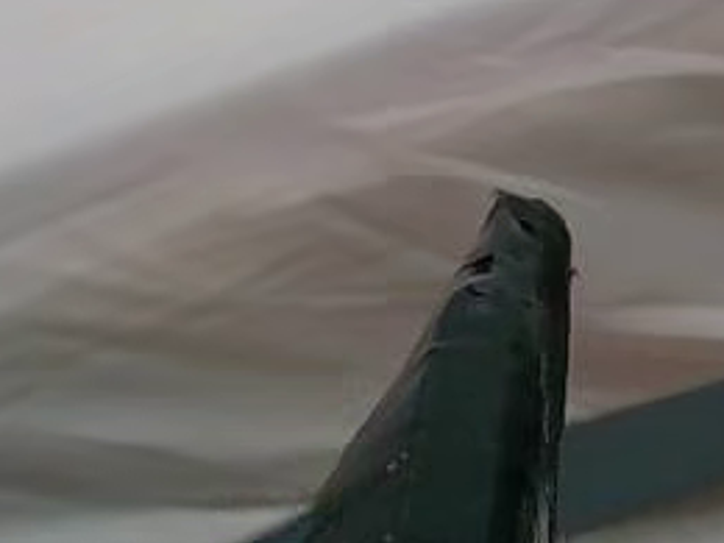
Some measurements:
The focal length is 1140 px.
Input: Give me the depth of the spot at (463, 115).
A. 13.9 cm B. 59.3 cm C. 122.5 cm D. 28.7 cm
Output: D
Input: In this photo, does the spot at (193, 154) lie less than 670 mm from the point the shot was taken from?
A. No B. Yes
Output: B
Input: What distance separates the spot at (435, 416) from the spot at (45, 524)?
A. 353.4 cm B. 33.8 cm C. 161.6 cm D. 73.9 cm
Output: B
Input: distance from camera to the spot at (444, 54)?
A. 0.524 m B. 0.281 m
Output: B
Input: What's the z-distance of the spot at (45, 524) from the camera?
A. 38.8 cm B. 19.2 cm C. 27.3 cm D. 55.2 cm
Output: A
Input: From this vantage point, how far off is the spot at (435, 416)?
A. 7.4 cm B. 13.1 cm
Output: A
